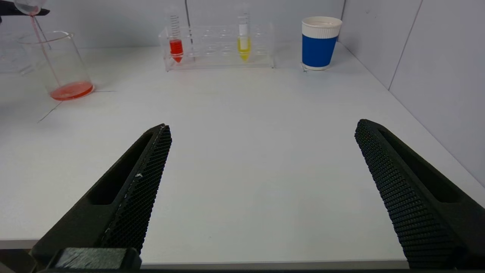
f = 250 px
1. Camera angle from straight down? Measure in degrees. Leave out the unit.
52
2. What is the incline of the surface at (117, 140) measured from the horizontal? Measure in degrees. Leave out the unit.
0
